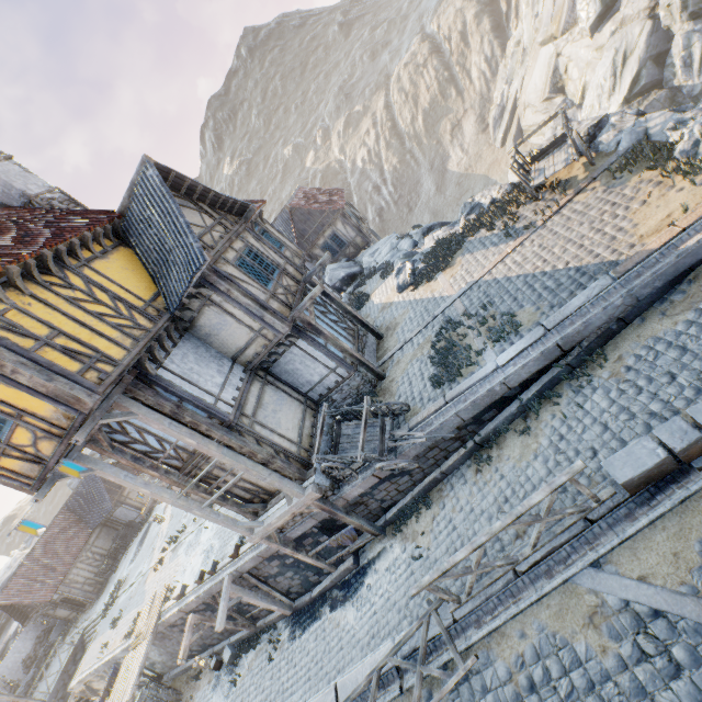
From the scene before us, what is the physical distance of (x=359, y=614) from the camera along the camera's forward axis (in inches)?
444

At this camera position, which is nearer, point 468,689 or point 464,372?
point 468,689

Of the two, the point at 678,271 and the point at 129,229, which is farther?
the point at 129,229

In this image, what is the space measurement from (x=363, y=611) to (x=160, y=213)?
13655 mm

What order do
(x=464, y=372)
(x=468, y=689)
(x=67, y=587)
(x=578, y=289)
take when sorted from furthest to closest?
1. (x=67, y=587)
2. (x=464, y=372)
3. (x=578, y=289)
4. (x=468, y=689)

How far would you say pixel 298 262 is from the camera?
1712 centimetres

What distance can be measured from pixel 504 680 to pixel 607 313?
6930 millimetres

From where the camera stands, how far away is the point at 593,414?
7.55 m

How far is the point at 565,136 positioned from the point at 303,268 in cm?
1143

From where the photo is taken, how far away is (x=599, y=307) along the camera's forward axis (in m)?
7.50

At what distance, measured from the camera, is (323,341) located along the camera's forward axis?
12391 millimetres

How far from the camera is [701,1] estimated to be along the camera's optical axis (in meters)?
19.1

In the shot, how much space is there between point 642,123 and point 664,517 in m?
10.6

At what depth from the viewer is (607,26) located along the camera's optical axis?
24672 millimetres

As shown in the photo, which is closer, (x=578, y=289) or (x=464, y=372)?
(x=578, y=289)

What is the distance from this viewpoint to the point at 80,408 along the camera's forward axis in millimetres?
7234

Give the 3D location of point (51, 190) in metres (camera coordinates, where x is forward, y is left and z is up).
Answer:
(11.91, 10.18, 5.45)

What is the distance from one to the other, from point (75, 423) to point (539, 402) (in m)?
10.6

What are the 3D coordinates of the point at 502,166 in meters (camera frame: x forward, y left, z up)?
(35.69, -15.45, 18.79)

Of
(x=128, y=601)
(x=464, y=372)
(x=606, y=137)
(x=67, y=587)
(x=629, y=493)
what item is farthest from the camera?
(x=67, y=587)

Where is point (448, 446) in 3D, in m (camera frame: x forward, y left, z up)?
(10.09, -2.79, -2.76)

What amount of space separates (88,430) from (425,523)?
9.06 meters

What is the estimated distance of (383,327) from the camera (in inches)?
611
